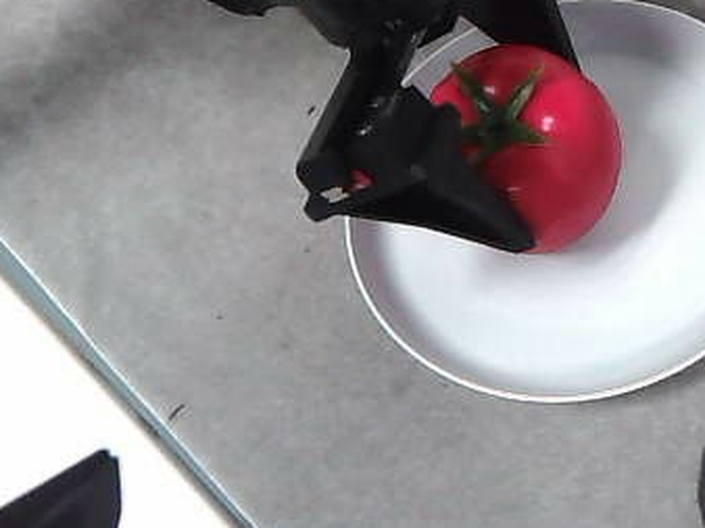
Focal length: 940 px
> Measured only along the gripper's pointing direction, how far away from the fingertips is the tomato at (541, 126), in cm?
22.9 centimeters
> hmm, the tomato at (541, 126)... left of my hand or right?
right
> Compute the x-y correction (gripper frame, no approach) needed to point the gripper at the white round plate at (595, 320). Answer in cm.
right by 7.2 centimeters; down by 8.7 centimeters
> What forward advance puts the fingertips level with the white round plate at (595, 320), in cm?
22.9 centimeters
